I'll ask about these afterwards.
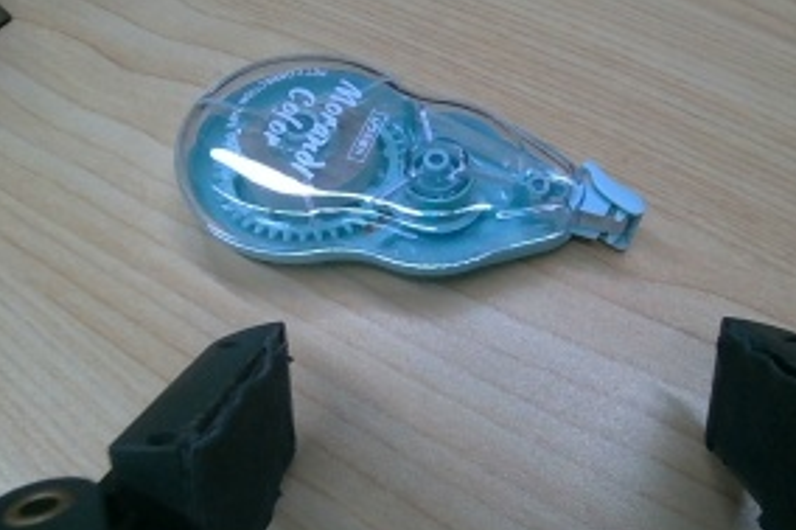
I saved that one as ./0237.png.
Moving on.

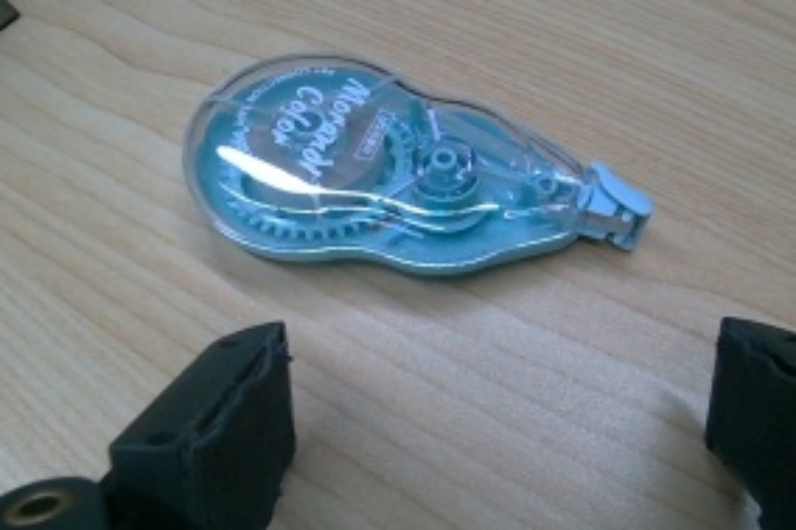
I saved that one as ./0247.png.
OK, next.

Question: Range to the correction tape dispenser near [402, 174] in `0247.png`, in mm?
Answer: 118

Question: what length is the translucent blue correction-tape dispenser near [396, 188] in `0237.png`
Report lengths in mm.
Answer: 92

